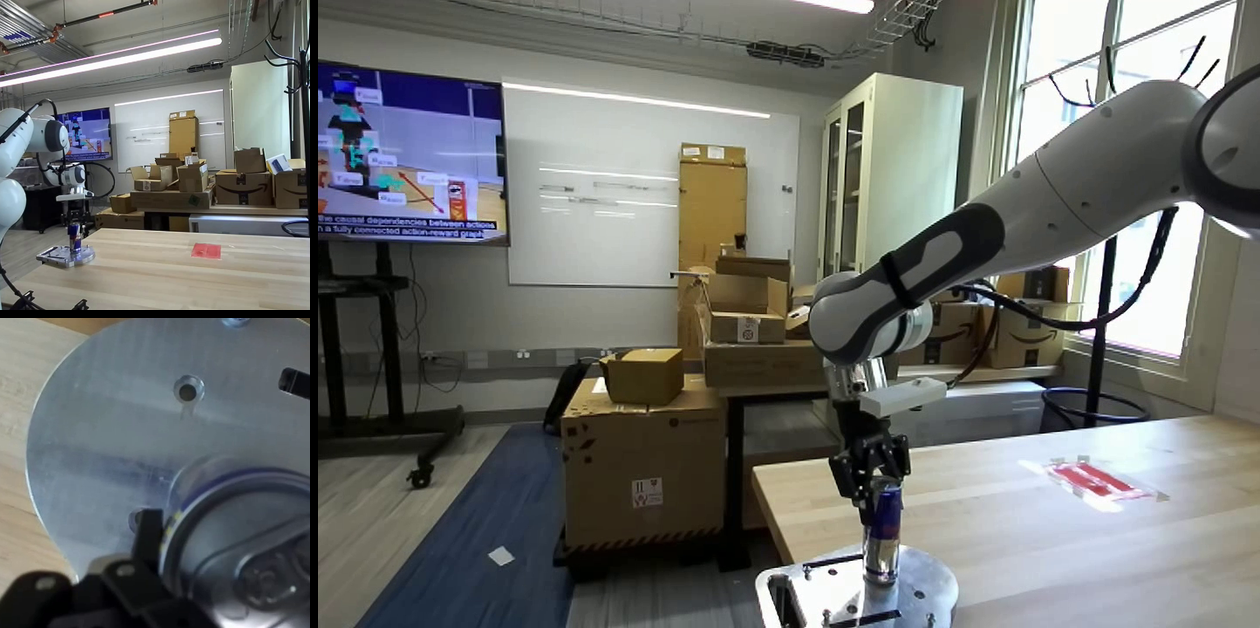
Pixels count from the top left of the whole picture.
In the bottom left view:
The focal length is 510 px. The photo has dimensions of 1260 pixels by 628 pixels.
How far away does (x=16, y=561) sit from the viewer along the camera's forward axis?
0.875 ft

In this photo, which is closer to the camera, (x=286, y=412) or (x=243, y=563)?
(x=243, y=563)

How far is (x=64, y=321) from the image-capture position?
268mm

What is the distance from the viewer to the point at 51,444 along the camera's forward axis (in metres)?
0.249

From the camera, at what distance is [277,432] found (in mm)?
253

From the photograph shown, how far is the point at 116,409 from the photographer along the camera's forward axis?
0.251 meters

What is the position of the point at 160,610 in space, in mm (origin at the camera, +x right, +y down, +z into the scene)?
(1, 27, 100)

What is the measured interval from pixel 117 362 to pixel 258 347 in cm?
7.0

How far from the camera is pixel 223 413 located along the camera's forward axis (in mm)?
253

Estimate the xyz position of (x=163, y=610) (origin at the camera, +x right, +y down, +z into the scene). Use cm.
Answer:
(0.2, 2.7, 10.0)

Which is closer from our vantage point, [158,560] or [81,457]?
[158,560]

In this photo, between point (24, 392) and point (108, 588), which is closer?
point (108, 588)

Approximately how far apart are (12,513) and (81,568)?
1.95 inches

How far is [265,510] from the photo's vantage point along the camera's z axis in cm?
14.4

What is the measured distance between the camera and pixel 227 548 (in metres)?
0.142

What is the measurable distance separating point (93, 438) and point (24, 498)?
5.2cm

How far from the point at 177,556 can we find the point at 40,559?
0.144m
